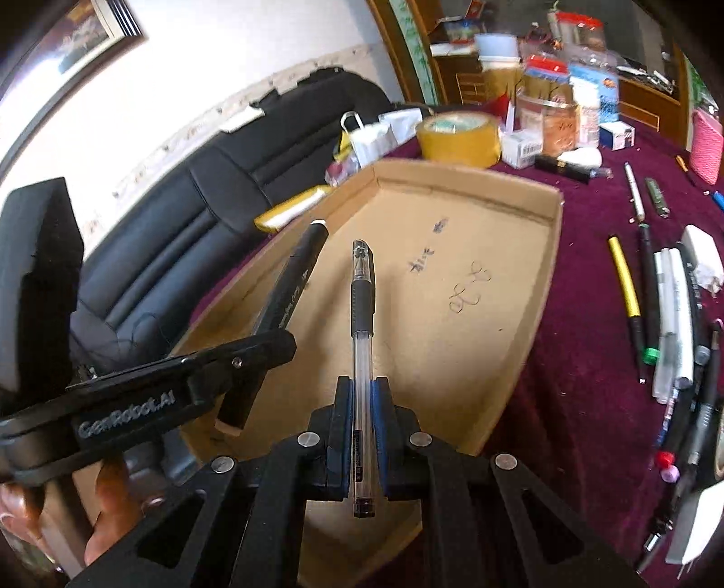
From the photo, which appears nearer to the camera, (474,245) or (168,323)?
(474,245)

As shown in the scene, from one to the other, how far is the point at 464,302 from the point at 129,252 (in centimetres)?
109.7

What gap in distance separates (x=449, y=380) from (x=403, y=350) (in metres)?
0.035

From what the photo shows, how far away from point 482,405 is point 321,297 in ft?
0.473

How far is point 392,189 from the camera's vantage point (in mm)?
271

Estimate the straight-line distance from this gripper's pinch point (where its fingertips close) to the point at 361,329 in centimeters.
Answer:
2.8

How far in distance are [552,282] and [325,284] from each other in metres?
0.180

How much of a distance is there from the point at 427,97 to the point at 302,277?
5.667ft

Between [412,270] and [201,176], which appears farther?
[201,176]

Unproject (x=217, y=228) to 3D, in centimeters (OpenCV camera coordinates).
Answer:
(-51.3, -30.3, 88.9)

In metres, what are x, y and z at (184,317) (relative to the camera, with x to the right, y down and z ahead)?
(-0.649, 0.022, 0.894)

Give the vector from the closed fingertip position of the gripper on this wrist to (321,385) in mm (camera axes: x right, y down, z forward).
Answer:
(-25, 11, 45)

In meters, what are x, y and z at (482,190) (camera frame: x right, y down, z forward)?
(0.110, -0.107, 0.213)

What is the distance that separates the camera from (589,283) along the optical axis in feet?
0.504

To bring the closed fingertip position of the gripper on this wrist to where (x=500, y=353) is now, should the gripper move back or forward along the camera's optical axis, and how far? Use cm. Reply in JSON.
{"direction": "forward", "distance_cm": 1.9}

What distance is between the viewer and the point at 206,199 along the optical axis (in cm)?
84.9

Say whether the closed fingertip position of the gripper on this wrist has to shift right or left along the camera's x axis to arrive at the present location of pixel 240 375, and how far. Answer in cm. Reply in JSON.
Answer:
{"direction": "left", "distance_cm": 5.2}

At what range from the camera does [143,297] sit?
80.2 cm

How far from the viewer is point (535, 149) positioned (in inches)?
9.39

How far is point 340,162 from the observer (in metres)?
0.965

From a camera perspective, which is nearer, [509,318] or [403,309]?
[509,318]

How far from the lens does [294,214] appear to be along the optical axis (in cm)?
90.4

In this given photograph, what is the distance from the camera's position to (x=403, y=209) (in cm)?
26.0

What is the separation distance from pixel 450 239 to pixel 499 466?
0.189 m

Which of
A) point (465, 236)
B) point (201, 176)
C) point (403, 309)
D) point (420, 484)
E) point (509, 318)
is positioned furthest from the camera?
point (201, 176)

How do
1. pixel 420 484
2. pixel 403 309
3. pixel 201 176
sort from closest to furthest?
1. pixel 420 484
2. pixel 403 309
3. pixel 201 176

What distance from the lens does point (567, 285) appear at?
161 mm
